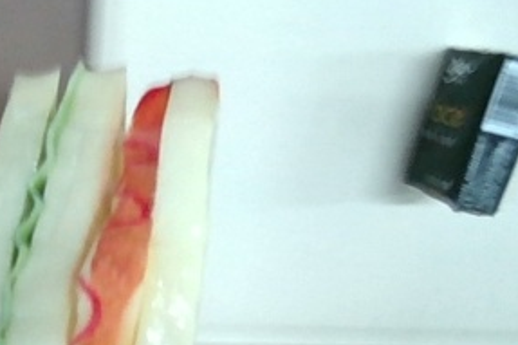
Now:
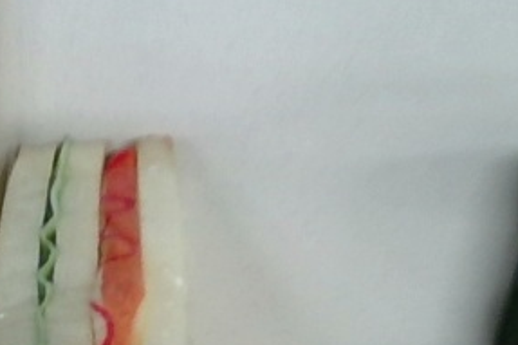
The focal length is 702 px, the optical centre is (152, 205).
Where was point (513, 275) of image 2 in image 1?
[420, 129]
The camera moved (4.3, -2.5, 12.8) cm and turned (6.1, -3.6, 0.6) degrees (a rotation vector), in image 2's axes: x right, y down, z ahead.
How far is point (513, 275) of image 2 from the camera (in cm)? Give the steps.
Match in image 1: (420, 129)
Lens distortion: small
With the camera's turn undone = (420, 129) rotated by (-6.1, 3.6, -0.6) degrees = (470, 200)
Shift in y = 200 − 275 = -75 px
Pixels from centre = 200 − 205 = -5 px
Depth = (focal length × move down − pixels from centre × move ahead) ÷ shift = (702 × (-2.5) − (-5) × 12.8) ÷ (-75) = (-1755 − (-64)) ÷ (-75) = -1691 ÷ (-75) = 22.5 cm
